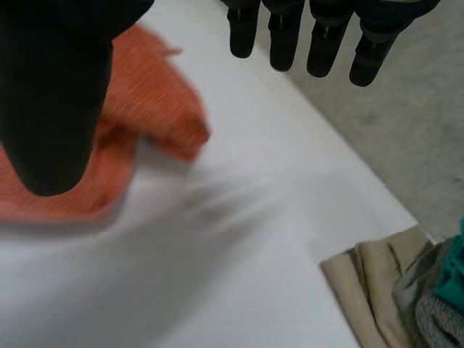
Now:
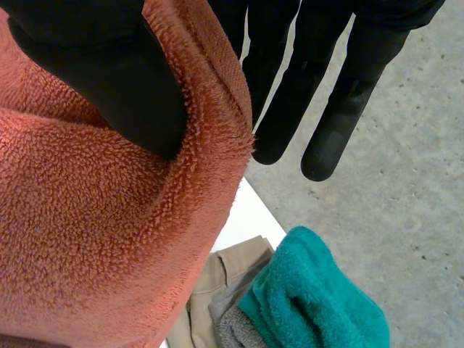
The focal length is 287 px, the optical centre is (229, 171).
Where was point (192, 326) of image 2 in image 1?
[376, 314]
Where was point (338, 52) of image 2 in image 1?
out of view
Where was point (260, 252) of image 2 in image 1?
[423, 243]
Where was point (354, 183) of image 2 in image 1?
out of view
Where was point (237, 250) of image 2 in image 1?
[403, 238]
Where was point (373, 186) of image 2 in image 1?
out of view
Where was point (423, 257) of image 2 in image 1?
out of view
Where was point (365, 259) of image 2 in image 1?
out of view
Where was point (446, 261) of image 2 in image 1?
out of view
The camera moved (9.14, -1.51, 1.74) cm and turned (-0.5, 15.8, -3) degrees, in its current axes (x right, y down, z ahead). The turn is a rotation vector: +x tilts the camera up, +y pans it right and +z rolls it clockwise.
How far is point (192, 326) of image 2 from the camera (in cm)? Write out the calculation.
Match in image 1: (376, 314)
Lens distortion: small
With the camera's turn undone = (376, 314) rotated by (0.5, -15.8, 3) degrees = (279, 303)
Parallax in x = 279 - 192 = 87 px
Pixels from centre = 279 - 229 = 50 px
Depth = (focal length × move right - pixels from centre × move ahead) / parallax = (287 × 9.14 - 50 × 1.74) / 87 = (2623.18 - 87) / 87 = 2536.18 / 87 = 29.2 cm
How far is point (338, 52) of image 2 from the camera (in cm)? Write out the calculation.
Match in image 1: out of view, so can't triangulate
Depth ≈ 56.5 cm
